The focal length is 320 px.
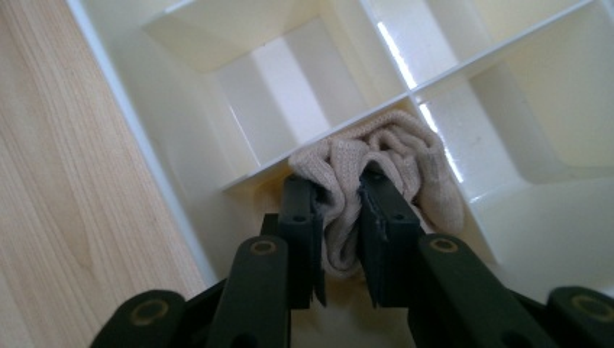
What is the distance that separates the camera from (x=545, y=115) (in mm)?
131

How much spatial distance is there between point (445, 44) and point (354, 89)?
4.6 centimetres

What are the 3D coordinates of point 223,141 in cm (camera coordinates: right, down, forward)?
(-3.8, -1.5, 14.6)

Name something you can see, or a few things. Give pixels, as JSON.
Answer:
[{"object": "cream sock", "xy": [346, 173]}, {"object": "white divided tray", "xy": [197, 177]}]

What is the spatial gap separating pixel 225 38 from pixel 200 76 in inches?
0.96

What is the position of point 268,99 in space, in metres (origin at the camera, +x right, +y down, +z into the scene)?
(-0.017, -0.034, 0.145)

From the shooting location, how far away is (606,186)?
0.122 meters

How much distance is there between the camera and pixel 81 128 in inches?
5.91

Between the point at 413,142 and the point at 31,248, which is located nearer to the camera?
the point at 413,142

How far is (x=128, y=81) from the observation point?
0.072 metres

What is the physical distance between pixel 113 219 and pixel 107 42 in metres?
0.103

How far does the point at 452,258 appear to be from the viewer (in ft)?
0.214

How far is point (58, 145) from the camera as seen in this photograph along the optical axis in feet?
0.493

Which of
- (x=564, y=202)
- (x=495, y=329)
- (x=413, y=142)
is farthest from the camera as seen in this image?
(x=564, y=202)

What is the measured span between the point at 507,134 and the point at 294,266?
11.8 cm

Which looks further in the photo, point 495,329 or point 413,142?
point 413,142

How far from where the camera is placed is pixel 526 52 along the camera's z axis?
0.124 meters

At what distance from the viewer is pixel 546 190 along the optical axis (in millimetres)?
135
